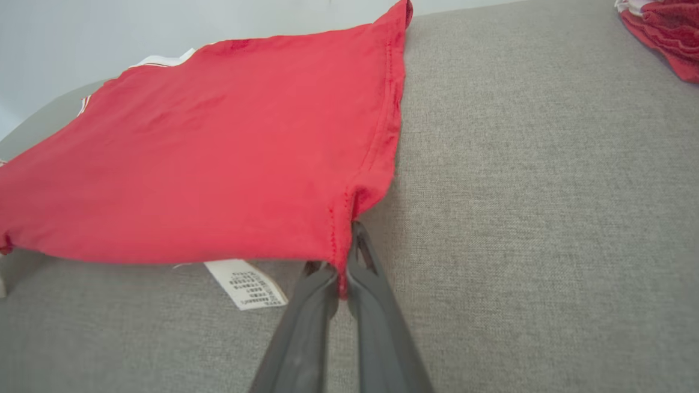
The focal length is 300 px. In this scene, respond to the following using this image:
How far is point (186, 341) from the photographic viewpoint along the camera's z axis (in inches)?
5.82

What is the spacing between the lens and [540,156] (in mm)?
170

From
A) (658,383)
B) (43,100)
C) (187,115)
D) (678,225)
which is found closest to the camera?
(658,383)

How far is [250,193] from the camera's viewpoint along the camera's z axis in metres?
0.19

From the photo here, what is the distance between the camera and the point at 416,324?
5.05 inches

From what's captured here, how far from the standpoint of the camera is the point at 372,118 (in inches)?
8.72

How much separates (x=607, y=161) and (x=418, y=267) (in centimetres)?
12.3

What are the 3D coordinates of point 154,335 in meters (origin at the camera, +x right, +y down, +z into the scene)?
(-0.107, 0.076, 0.154)

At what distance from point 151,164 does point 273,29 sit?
46.4cm

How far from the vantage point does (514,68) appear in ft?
0.77

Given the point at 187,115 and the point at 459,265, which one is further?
the point at 187,115

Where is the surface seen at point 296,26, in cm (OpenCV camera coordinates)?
(-10.0, -32.1, 58.5)

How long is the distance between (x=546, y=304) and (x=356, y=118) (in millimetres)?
168

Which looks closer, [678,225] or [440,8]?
[678,225]

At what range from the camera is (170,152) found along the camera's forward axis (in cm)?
24.5

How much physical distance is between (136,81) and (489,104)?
1.303 feet

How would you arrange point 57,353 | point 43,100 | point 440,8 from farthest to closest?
1. point 43,100
2. point 440,8
3. point 57,353

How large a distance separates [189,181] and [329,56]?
0.19 meters

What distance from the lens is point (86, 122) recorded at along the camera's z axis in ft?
1.05

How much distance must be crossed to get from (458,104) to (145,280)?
0.782ft

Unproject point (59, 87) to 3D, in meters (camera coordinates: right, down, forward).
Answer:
(-0.748, -0.283, 0.762)

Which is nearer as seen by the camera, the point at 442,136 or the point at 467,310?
the point at 467,310

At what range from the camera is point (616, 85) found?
0.654 ft
